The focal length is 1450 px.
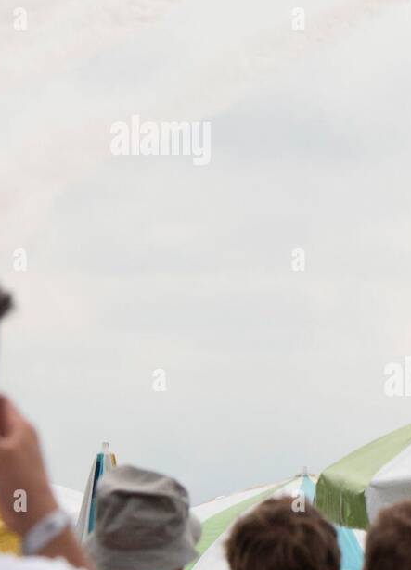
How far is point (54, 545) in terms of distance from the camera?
3.34m

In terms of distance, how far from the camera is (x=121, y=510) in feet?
19.9

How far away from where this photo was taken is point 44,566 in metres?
2.91

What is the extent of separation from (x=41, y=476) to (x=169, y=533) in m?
2.84

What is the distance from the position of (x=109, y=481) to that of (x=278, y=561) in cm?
120

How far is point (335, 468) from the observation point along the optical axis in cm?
1742

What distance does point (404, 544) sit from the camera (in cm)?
574

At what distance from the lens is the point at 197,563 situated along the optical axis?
23247mm

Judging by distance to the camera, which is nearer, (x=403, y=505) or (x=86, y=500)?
(x=403, y=505)

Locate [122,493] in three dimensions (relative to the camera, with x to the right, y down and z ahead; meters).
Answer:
(-0.35, 0.87, 6.10)

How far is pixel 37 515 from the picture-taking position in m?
3.37

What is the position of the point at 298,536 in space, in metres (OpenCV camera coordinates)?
(0.34, 0.91, 5.36)

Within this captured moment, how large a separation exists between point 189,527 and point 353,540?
15100 millimetres

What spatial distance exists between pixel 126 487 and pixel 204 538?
17.9 metres

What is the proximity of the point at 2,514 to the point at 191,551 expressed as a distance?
2.82 metres

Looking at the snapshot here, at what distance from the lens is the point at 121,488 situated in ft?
20.1

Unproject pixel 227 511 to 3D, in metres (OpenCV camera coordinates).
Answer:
(0.38, 3.92, 25.55)

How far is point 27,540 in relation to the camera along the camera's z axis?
339 cm

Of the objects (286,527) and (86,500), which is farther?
(86,500)

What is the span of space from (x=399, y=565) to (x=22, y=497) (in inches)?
107
